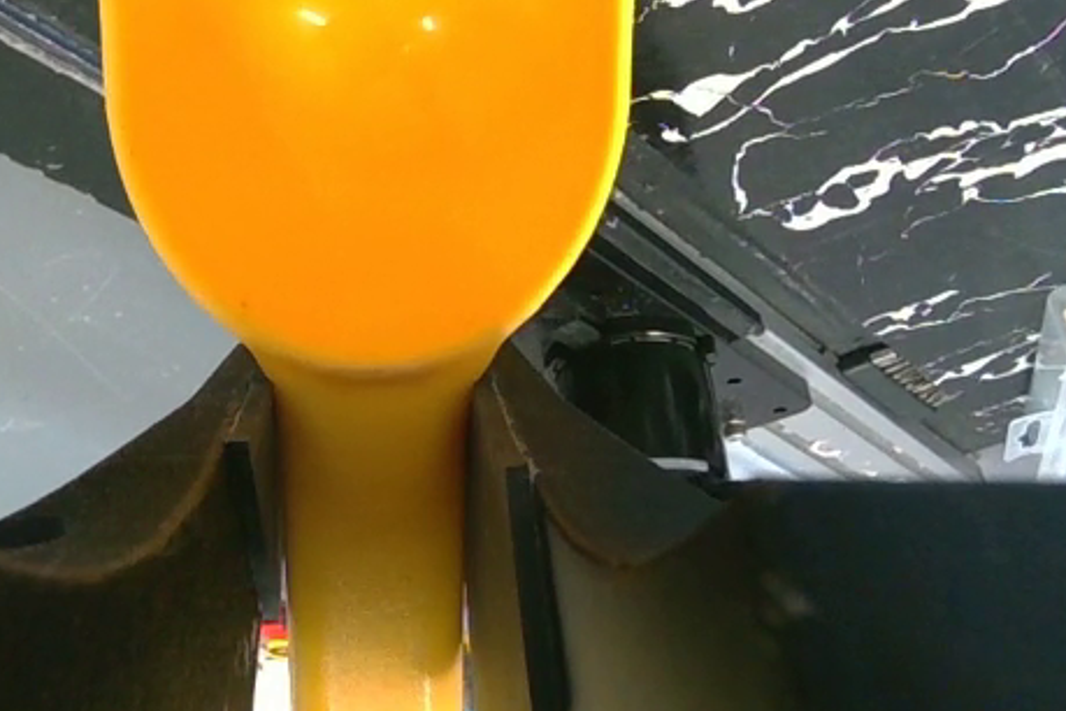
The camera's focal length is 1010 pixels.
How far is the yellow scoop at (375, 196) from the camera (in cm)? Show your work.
True size ≈ 5.5 cm
Edges: (131, 196), (604, 196)
Apparent size = 604 − 131 = 473 px
Depth = focal length × true size / apparent size = 1010 × 5.5 / 473 = 11.7 cm
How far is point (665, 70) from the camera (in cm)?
29.0
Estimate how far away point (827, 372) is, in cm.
44.7
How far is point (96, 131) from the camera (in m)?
0.311
